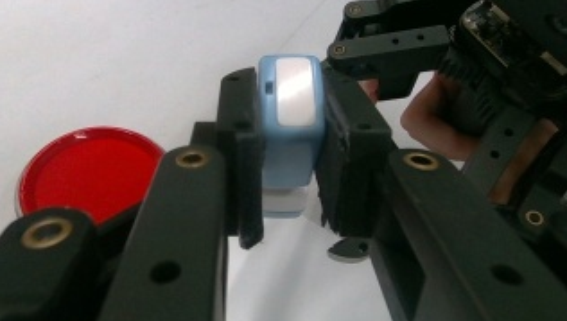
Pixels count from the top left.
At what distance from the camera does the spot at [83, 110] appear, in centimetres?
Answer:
Roughly 23.8 cm from the viewpoint.
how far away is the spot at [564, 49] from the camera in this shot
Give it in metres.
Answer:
Its depth is about 0.142 m.
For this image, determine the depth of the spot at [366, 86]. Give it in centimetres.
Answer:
18.5 cm from the camera.
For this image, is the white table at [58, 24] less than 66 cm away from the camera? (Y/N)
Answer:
Y.
